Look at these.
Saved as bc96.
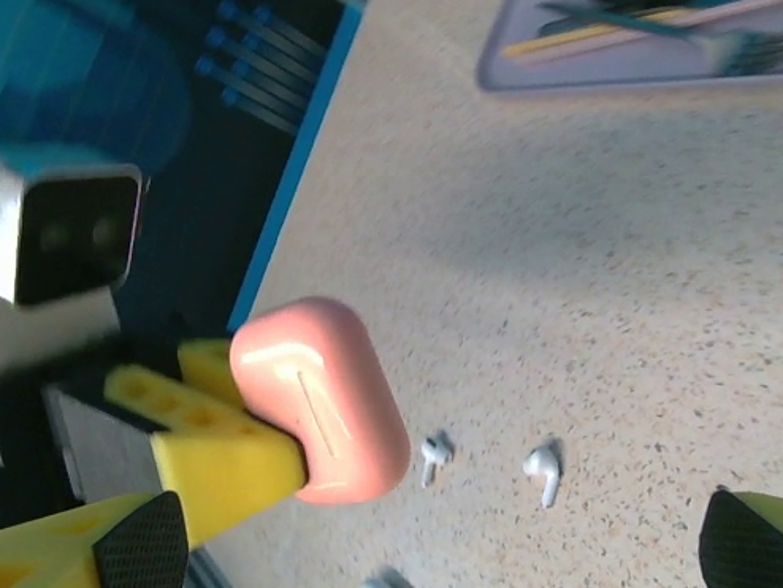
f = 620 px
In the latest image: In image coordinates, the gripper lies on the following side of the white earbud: left.
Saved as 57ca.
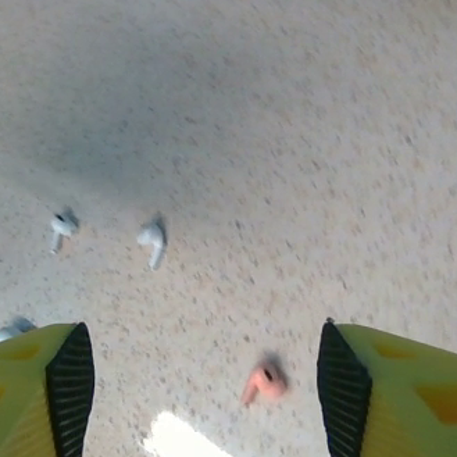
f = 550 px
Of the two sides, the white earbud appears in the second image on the left.
